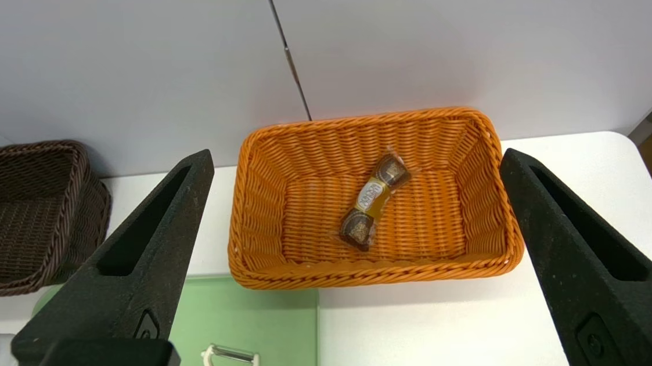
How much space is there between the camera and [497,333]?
40.4cm

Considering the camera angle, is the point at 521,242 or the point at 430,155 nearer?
the point at 521,242

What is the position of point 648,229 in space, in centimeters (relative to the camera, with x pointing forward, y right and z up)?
(42.9, 36.8, -5.4)

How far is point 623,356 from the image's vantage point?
64 mm

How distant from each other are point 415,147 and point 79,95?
396 millimetres

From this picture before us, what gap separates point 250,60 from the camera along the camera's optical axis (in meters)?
0.377

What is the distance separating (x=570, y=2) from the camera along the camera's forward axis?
0.328 meters

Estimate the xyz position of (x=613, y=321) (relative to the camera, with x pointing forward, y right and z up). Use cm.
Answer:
(6.6, 5.1, -2.4)

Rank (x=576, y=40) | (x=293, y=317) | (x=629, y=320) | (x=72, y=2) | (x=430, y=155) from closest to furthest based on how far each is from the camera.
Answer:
(x=629, y=320) < (x=72, y=2) < (x=576, y=40) < (x=293, y=317) < (x=430, y=155)

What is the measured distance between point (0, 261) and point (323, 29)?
562 mm

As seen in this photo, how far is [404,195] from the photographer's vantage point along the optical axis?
0.480 metres

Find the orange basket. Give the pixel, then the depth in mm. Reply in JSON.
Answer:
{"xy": [250, 198], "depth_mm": 440}

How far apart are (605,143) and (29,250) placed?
0.804 metres

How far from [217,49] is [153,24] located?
0.194 feet

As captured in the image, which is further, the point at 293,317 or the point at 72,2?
the point at 293,317

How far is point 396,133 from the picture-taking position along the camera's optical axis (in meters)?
0.454

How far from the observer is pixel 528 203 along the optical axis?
96 millimetres

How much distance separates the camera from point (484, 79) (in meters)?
0.407
